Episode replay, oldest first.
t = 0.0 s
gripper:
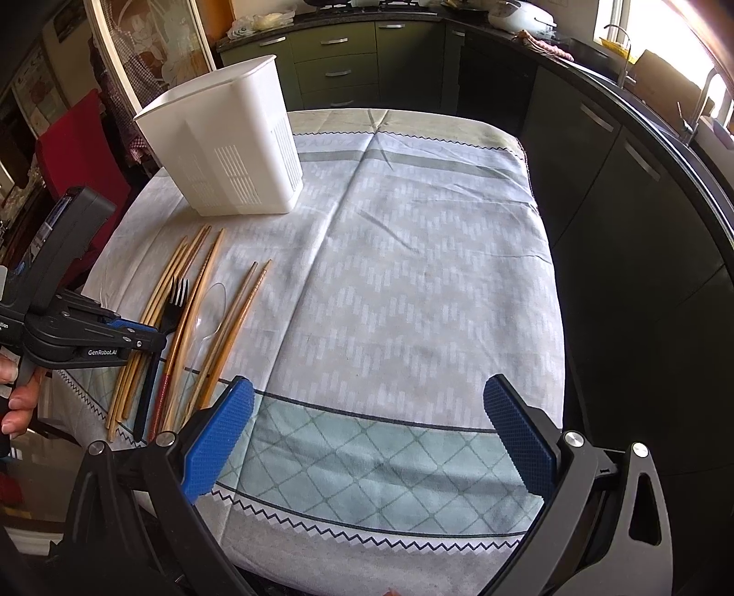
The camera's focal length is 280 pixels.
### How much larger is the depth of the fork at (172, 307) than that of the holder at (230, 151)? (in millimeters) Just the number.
33

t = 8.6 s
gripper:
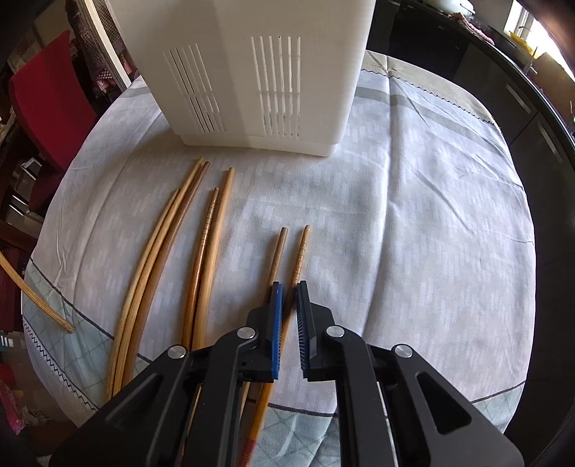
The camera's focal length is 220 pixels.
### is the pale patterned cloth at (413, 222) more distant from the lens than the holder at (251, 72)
yes

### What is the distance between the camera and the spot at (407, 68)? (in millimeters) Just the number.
220

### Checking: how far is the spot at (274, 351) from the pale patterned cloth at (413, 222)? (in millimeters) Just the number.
128

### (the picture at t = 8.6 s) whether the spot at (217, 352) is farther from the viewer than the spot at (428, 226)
no

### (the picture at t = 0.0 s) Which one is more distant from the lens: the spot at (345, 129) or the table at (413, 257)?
spot at (345, 129)

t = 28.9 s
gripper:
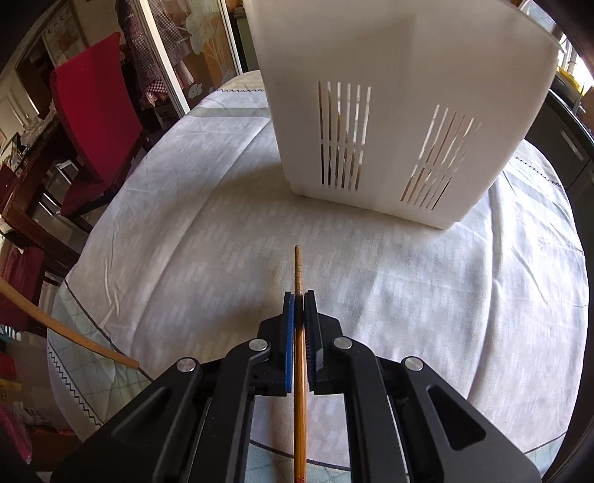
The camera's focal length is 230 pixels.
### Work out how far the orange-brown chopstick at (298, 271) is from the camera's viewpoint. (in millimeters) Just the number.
132

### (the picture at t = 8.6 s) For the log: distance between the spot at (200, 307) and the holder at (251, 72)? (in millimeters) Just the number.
139

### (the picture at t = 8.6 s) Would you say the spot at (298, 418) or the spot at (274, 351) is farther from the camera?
spot at (298, 418)

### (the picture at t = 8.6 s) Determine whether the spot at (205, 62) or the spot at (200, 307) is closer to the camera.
spot at (205, 62)

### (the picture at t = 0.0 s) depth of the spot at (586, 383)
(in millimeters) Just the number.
666

